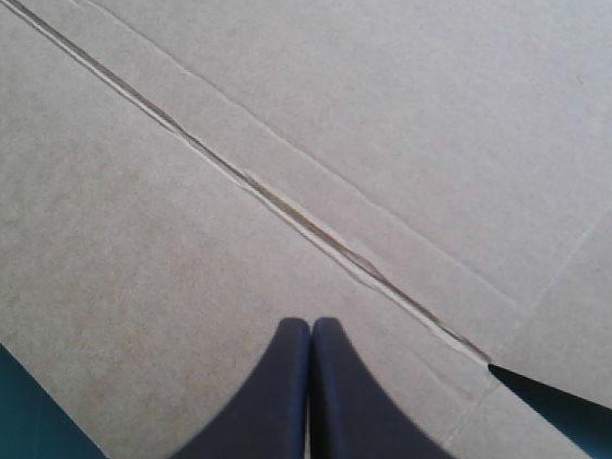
Relative to the camera, is the point at x=84, y=345 farther off than the point at x=414, y=450? Write 1 for yes and 0 for no.
Answer: 1
Does the point at x=39, y=408 lie farther from the camera than the point at x=398, y=391? Write 1 for yes and 0 for no.
Answer: 1
4 in — is the point at x=1, y=432 closer than that to the camera? Write 1 for yes and 0 for no.
Answer: 0
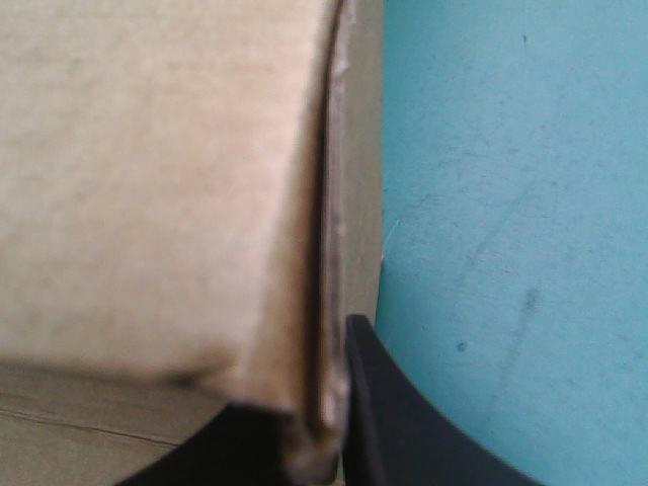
Relative to the camera, is the point at x=547, y=393 farther off than the point at x=462, y=63? Write 1 for yes and 0 for no.
Answer: 0
Does the point at x=639, y=421 lie farther from the camera than the point at x=533, y=66? Write 1 for yes and 0 for no.
Answer: 0
4 in — is the point at x=457, y=434 closer than that to the camera? Write 1 for yes and 0 for no.
Answer: 1
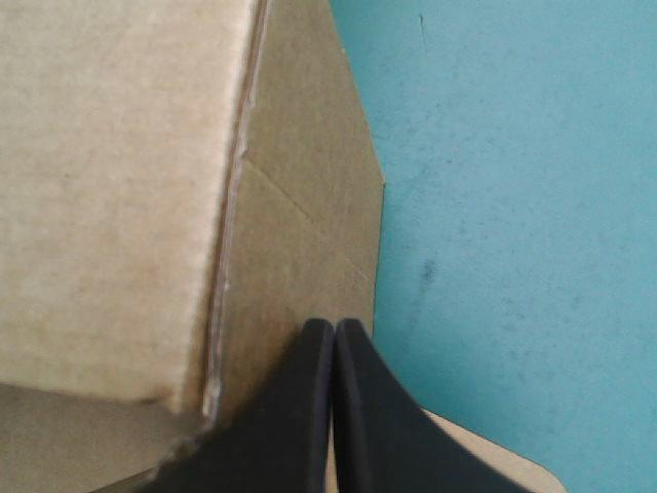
Relative to the camera, is the point at x=91, y=183 farther off than the point at x=424, y=331? Write 1 for yes and 0 for no.
Answer: 0
Does the point at x=301, y=256 lie farther from the camera than the point at x=445, y=150? Write 1 for yes and 0 for no.
Answer: 0
7 in — is the point at x=478, y=150 closer than that to the camera? Write 1 for yes and 0 for no.
Answer: 0
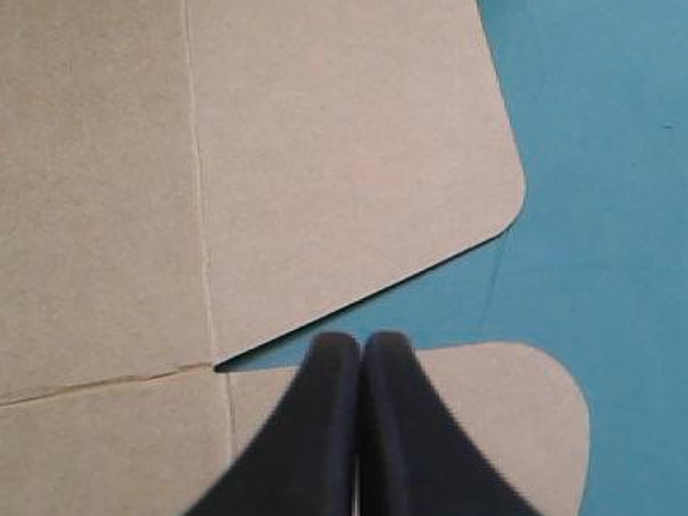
Relative to the camera, is the point at x=572, y=83 farther off than the point at x=309, y=422? Write 1 for yes and 0 for no.
Answer: 1
Does the point at x=170, y=403 lie farther from the camera than the point at x=383, y=19? Write 1 for yes and 0 for no.
Answer: 0
8 in — is the point at x=98, y=12 closer than that to the camera? Write 1 for yes and 0 for no.
Answer: 0
